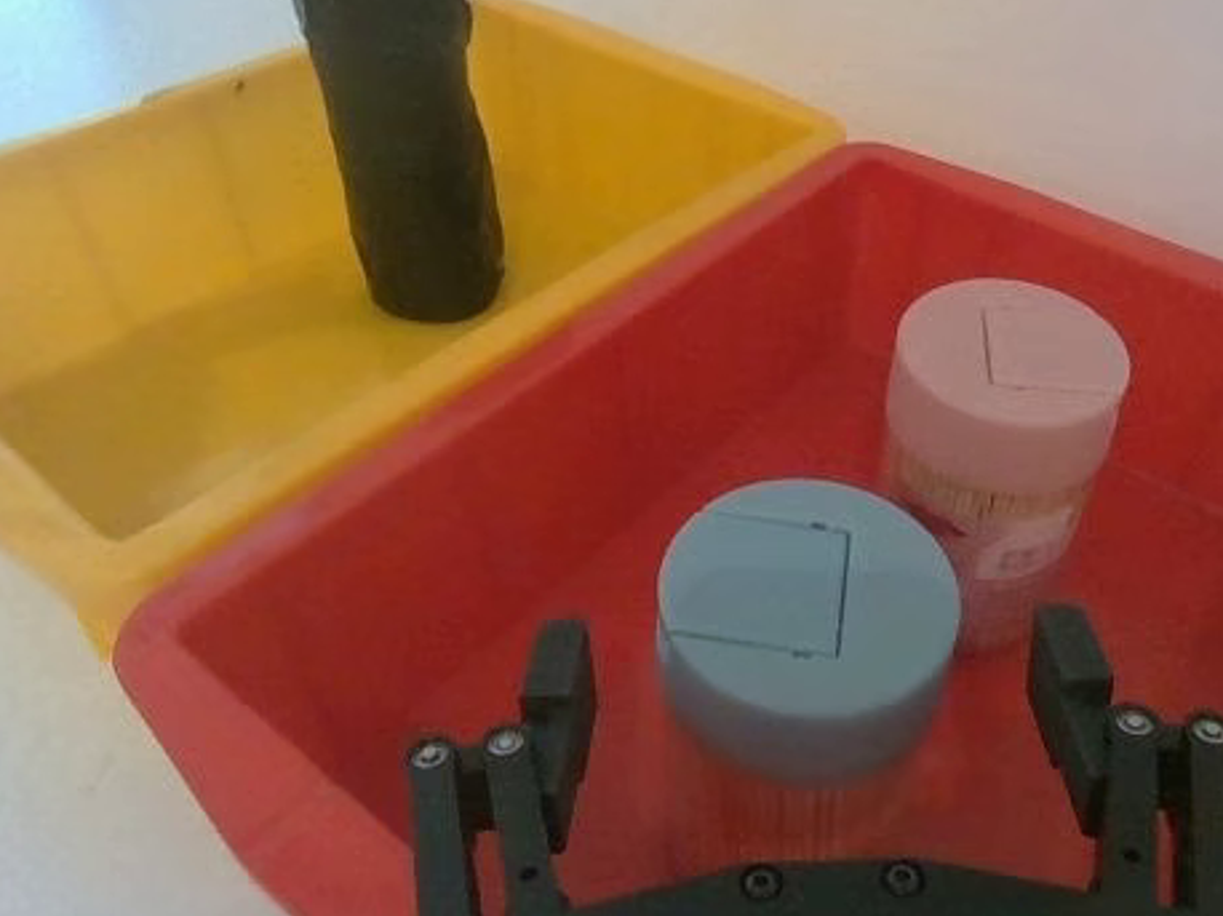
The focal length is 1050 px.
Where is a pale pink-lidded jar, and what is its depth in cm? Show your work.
Position in the image: (1008, 367)
Edge pixels: (889, 435), (1084, 492)
Size in pixels = sqrt((1084 - 889)^2 + (492 - 435)^2) = 203 px
True size: about 4.5 cm
Depth = focal length * true size / size in pixels = 1050 * 4.5 / 203 = 23.3 cm
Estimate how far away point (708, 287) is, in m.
0.289
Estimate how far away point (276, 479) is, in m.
0.210
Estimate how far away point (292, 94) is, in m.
0.364
